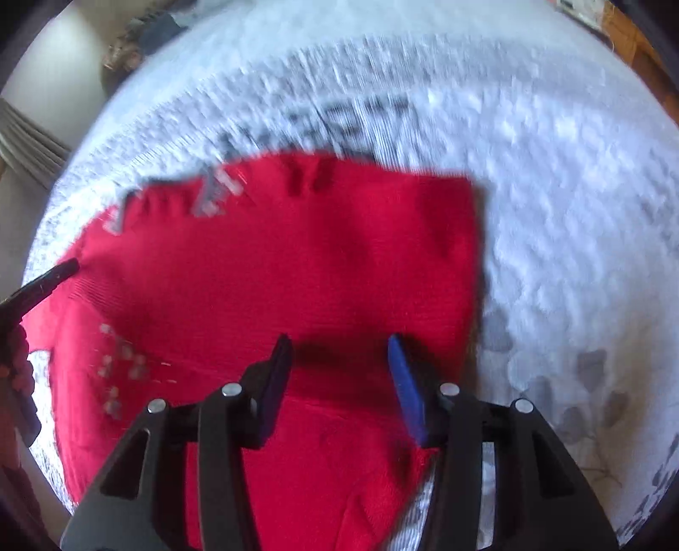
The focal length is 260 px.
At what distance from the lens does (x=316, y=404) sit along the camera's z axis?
118 mm

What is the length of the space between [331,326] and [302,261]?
4.0 cm

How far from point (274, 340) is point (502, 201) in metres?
0.15

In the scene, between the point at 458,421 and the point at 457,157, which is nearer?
the point at 458,421

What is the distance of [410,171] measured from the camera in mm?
154

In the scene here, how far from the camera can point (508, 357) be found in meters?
0.10

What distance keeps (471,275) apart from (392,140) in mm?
112

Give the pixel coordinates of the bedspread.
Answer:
(573, 212)

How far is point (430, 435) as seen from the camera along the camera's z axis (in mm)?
63

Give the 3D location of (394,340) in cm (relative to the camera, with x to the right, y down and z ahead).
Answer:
(2.4, 2.8, 11.2)

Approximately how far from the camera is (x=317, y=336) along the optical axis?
0.13 meters

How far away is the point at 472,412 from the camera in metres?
0.06

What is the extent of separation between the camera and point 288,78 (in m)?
0.23

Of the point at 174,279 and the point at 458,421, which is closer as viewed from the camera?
the point at 458,421

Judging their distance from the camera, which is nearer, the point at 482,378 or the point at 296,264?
the point at 482,378

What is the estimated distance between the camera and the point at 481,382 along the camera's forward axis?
10.6cm

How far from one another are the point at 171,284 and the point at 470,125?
0.25 m

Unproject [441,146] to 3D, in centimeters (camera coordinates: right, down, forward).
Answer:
(7.0, -9.2, 15.5)
